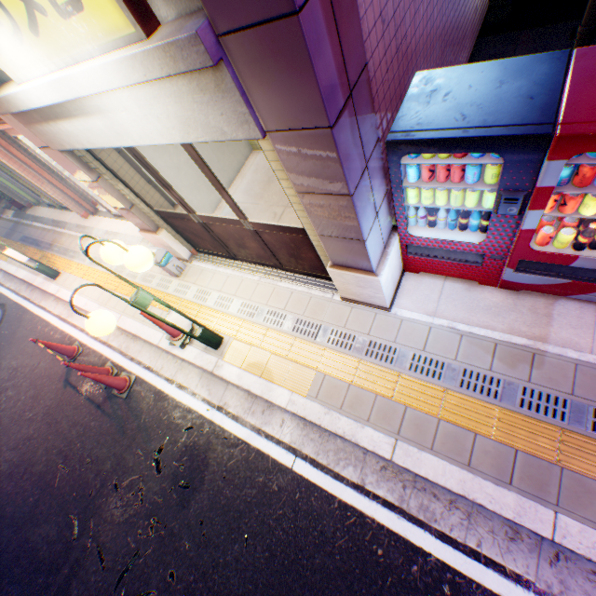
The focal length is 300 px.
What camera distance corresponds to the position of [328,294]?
14.6 ft

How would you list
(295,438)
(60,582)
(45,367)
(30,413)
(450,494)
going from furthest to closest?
1. (45,367)
2. (30,413)
3. (60,582)
4. (295,438)
5. (450,494)

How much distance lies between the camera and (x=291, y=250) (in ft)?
13.6

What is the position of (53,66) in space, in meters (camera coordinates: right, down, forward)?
(-2.01, -1.91, 2.45)

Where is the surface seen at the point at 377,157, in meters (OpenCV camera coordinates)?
(0.70, -1.23, 2.62)

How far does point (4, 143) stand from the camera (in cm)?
663

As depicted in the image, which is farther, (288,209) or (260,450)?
(288,209)

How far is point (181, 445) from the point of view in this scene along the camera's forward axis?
4434 mm

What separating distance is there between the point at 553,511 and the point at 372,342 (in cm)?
221

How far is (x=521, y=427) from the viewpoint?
2.92 metres

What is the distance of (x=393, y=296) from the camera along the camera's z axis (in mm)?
3955

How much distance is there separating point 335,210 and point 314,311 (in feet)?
6.67

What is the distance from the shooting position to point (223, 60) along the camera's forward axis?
173cm

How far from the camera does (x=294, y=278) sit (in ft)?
15.6

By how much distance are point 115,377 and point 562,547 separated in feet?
20.0

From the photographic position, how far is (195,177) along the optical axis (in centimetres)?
582

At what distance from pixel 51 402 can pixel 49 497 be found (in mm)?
1771

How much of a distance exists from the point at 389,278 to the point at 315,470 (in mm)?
2499

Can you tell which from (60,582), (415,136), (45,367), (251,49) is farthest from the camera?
(45,367)

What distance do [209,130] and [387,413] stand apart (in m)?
3.33

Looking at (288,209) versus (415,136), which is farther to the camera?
(288,209)

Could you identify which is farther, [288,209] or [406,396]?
[288,209]

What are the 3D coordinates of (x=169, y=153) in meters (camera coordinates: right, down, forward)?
(-2.27, -2.57, 5.29)
